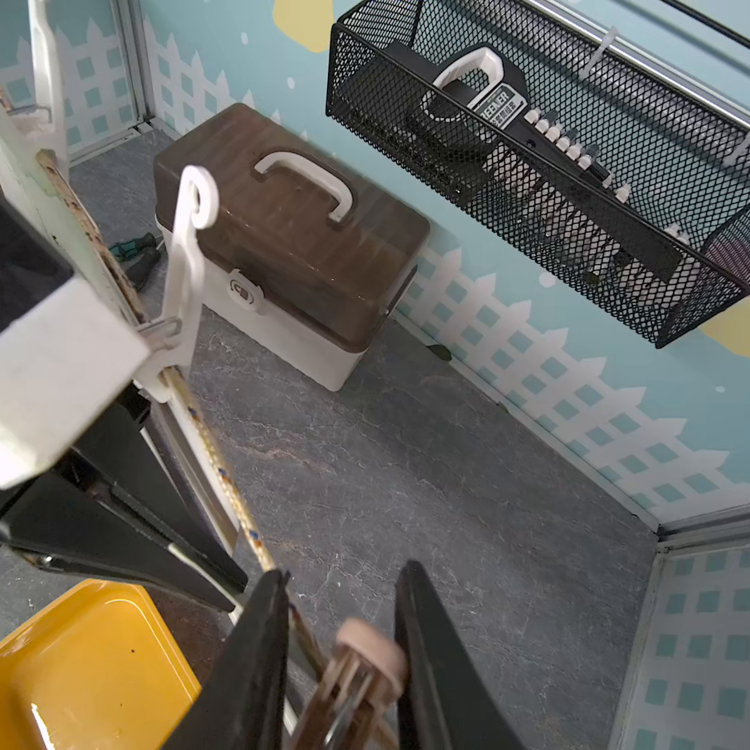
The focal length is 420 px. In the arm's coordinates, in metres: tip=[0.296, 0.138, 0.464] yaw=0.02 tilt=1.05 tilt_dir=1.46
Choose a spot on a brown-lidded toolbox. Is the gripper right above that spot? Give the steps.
Brown-lidded toolbox: at (310, 245)
Where the gripper would land: (241, 642)
Offset right in the picture ≈ 0.019 m
Offset up in the picture ≈ 0.354 m
Picture right, in the arm's axes = (cos(yaw), sin(yaw)) = (cos(0.02), sin(0.02)) = (1.000, 0.020)
Picture up, in the arm's axes = (-sin(yaw), cos(yaw)) = (-0.020, 1.000)
Move = offset right * picture right + offset up * picture up = 0.019 * (1.000, 0.020) + 0.354 * (-0.020, 1.000) = (0.012, 0.354) m
New position = tip + move = (0.296, 0.138) + (0.012, 0.354) = (0.308, 0.492) m
Distance to move = sqrt(0.012^2 + 0.354^2) = 0.354 m
Lined up (within 0.02 m)? 0.354 >= 0.02, so no
